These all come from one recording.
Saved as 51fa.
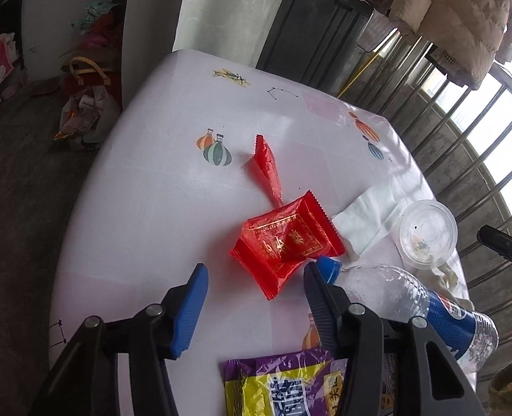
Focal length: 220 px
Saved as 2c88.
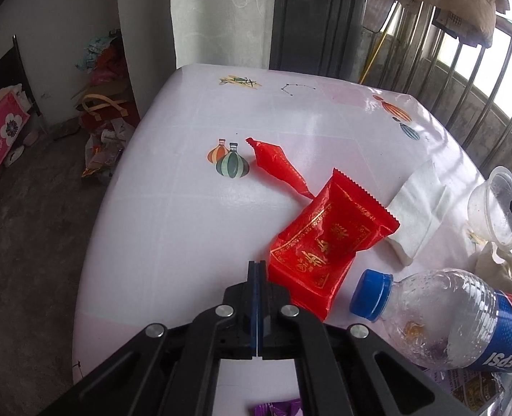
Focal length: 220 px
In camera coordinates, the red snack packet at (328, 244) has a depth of 138 mm.
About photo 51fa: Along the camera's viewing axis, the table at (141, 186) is 165 mm out.
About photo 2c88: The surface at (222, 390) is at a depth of 89 mm.
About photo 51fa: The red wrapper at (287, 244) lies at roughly 172 mm from the camera.
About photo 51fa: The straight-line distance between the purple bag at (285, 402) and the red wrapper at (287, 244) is 125 mm.
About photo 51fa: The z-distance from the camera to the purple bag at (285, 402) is 108 mm.
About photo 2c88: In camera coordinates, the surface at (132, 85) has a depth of 604 mm.
